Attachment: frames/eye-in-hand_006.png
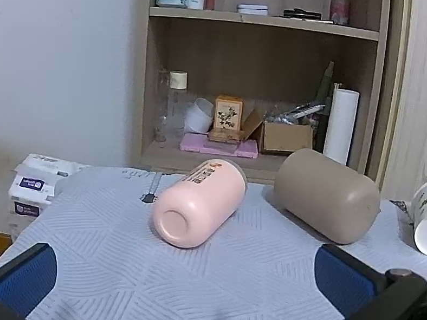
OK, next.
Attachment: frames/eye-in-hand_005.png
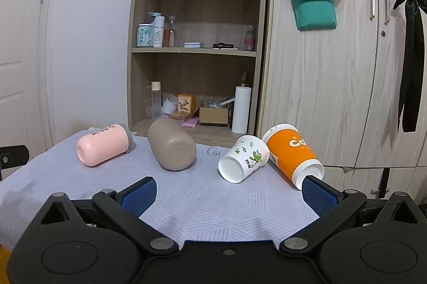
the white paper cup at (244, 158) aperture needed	0.059 m
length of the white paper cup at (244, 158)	0.100 m
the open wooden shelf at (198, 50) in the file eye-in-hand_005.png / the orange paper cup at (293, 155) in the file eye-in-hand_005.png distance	0.538 m
